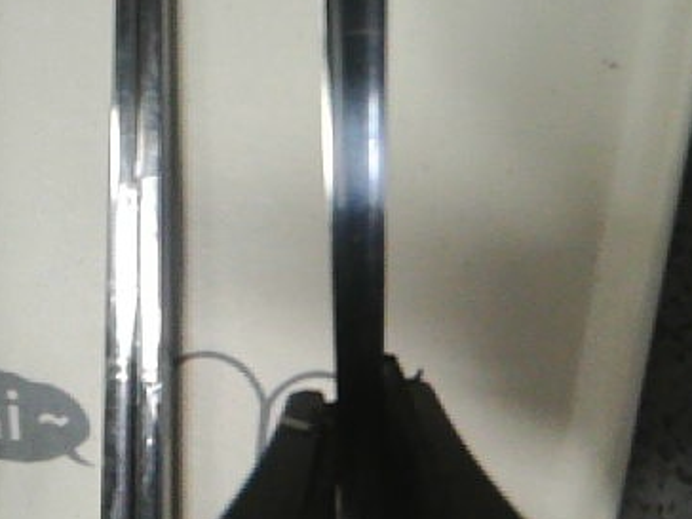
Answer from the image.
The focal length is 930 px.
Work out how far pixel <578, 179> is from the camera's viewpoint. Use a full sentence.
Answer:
Pixel <578, 179> sits 15.4 cm from the camera.
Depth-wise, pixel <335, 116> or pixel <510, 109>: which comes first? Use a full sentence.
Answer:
Of pixel <335, 116> and pixel <510, 109>, the one in front from the camera's view is pixel <335, 116>.
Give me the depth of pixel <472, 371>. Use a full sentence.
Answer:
Relative to the camera, pixel <472, 371> sits at a depth of 16.4 cm.
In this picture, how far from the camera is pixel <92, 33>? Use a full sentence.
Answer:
The camera is separated from pixel <92, 33> by 16.6 cm.
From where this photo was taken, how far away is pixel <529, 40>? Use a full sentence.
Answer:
The distance from the camera to pixel <529, 40> is 15.1 cm.
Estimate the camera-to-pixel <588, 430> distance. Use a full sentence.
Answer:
In camera coordinates, pixel <588, 430> has a depth of 15.9 cm.
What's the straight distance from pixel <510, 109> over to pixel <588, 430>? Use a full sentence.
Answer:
As the crow flies, pixel <510, 109> to pixel <588, 430> is 5.5 cm.
